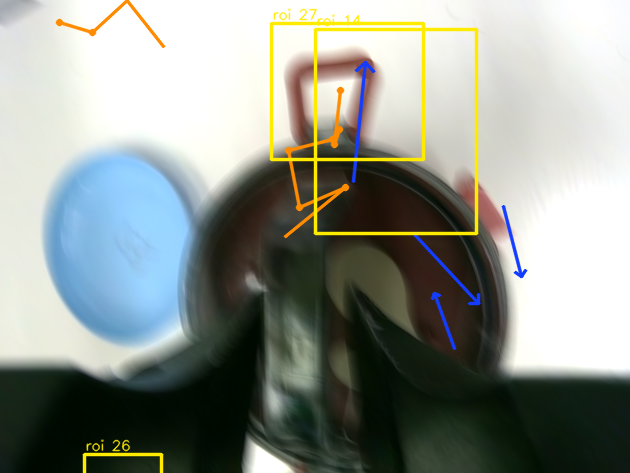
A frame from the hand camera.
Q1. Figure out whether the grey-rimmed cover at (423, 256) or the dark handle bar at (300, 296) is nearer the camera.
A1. The dark handle bar.

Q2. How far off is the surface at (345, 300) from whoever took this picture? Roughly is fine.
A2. ~166 mm.

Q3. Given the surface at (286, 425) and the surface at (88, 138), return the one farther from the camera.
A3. The surface at (88, 138).

